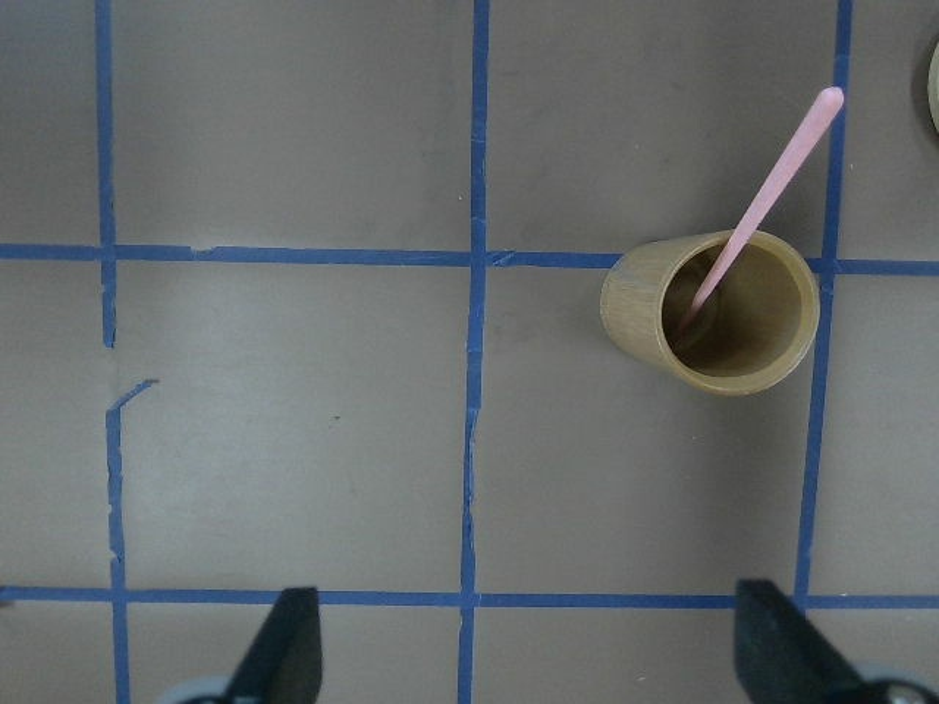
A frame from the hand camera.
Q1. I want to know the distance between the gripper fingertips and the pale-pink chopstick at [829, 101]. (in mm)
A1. Around 204 mm, I'd say.

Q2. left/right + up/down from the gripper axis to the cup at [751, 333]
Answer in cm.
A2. It's 14.9 cm right and 4.2 cm up in the gripper's frame.

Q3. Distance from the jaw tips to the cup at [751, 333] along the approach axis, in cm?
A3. 24.1 cm or so.

